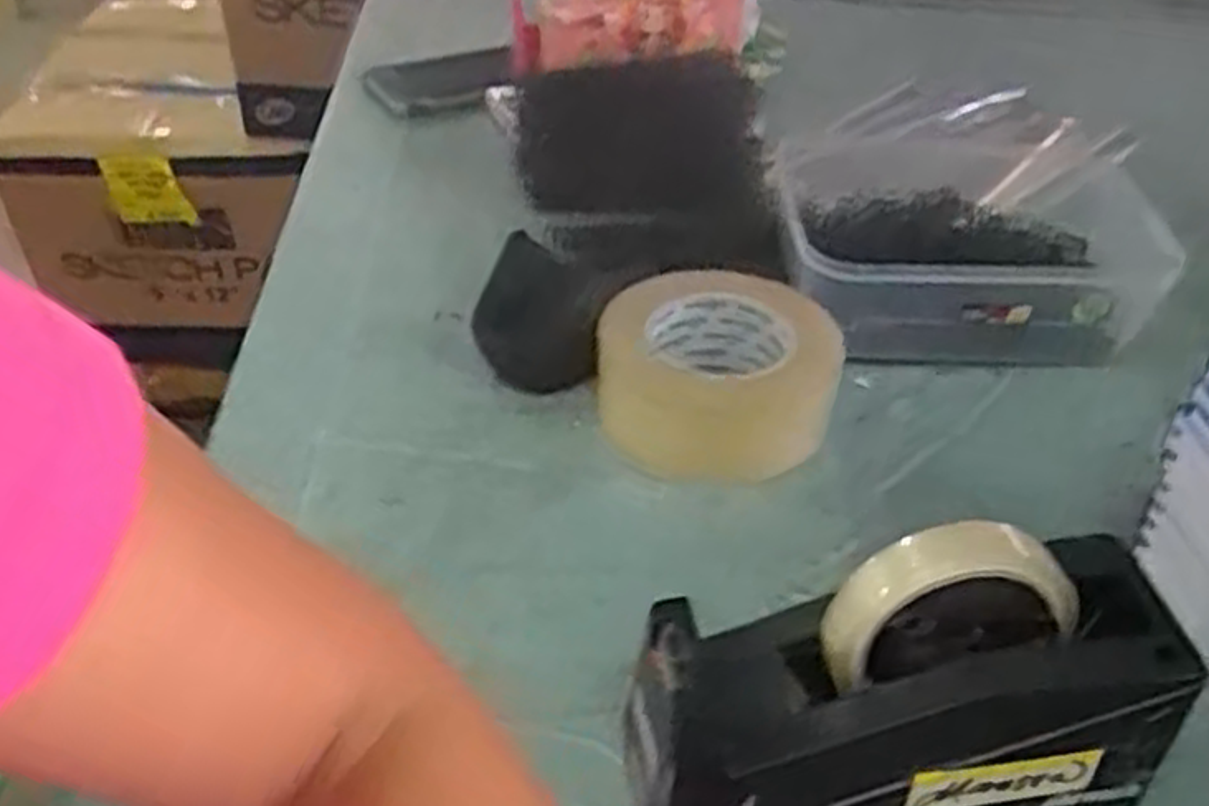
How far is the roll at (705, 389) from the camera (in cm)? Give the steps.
Opposite edges: (596, 371), (843, 371)
Real span ≈ 13.8 cm
Span in the image = 843 - 596 = 247 px
Focal length ≈ 1170 px
Distance from the camera = focal length × real span / span in the image = 1170 × 13.8 / 247 = 65.4 cm
